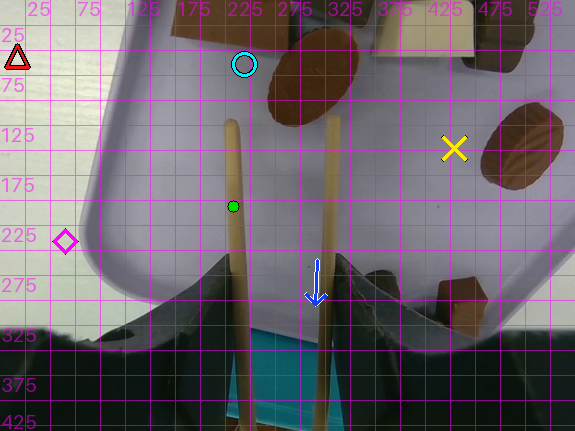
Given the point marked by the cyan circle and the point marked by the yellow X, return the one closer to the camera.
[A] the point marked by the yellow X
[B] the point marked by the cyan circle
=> [B]
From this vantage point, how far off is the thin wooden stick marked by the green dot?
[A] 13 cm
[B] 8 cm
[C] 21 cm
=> [A]
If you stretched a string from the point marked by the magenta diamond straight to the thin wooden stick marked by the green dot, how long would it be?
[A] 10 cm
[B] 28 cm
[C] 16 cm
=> [A]
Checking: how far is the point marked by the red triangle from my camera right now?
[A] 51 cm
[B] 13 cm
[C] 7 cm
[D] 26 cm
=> [B]
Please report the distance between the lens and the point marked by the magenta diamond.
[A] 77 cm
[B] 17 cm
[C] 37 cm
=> [B]
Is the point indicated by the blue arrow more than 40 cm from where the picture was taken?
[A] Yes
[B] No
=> [B]
